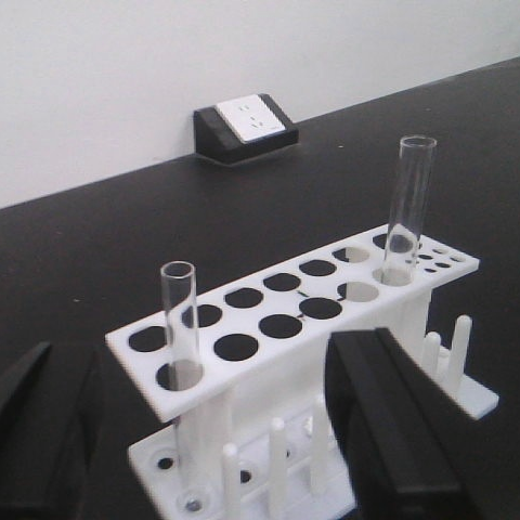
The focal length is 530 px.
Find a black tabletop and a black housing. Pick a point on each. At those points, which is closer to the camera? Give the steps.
Black tabletop: pixel (39, 270), depth ≈ 54.9 cm
Black housing: pixel (233, 148), depth ≈ 78.6 cm
Compare the depths: 54.9 < 78.6
Closer to the camera: black tabletop
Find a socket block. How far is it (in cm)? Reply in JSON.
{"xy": [245, 124], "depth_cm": 81.7}
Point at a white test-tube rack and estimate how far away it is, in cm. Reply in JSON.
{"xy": [256, 375], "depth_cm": 26.3}
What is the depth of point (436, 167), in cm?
73.2
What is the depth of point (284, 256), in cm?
54.4
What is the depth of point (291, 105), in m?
0.945
